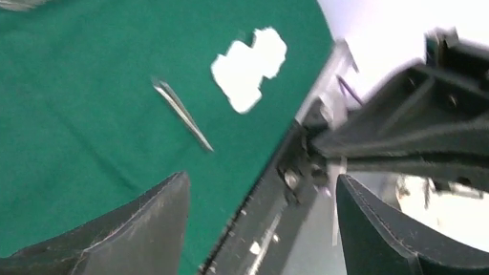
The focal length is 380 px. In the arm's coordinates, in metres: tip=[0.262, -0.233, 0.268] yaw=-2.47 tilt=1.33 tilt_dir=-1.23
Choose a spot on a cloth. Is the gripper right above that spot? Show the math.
Cloth: pixel (75, 135)
Going straight down, the gripper lands at: (20, 213)
Error right in the picture ≈ 0.033 m
Error up in the picture ≈ 0.072 m
Picture right, in the arm's axes = (cos(yaw), sin(yaw)) = (cos(-2.47), sin(-2.47)) = (-0.783, -0.622)
Picture up, in the arm's axes = (-sin(yaw), cos(yaw)) = (0.622, -0.783)
Move = error right · picture right + error up · picture up = 0.033 · (-0.783, -0.622) + 0.072 · (0.622, -0.783) = (0.019, -0.077) m
Target = tip + move = (0.262, -0.233) + (0.019, -0.077) = (0.281, -0.310) m
Distance to move = √(0.019² + (-0.077)²) = 0.079 m
Lined up (within 0.02 m)? 0.079 ≥ 0.02, so no
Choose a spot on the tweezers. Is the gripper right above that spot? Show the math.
Tweezers: pixel (159, 86)
Going straight down, the gripper lands at: (20, 213)
Error right in the picture ≈ 0.115 m
Error up in the picture ≈ 0.148 m
Picture right, in the arm's axes = (cos(yaw), sin(yaw)) = (cos(-2.47), sin(-2.47)) = (-0.783, -0.622)
Picture up, in the arm's axes = (-sin(yaw), cos(yaw)) = (0.622, -0.783)
Move = error right · picture right + error up · picture up = 0.115 · (-0.783, -0.622) + 0.148 · (0.622, -0.783) = (0.002, -0.187) m
Target = tip + move = (0.262, -0.233) + (0.002, -0.187) = (0.264, -0.420) m
Distance to move = √(0.002² + (-0.187)²) = 0.187 m
Lined up (within 0.02 m)? 0.187 ≥ 0.02, so no
